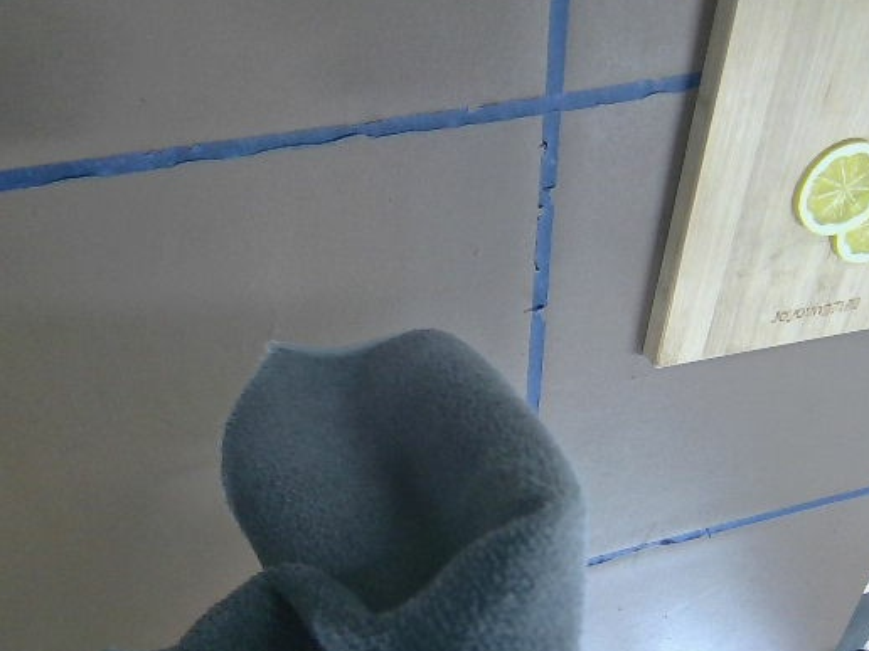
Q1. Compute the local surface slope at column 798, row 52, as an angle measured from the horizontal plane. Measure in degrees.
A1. approximately 1°

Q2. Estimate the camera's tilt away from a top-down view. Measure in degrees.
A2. approximately 37°

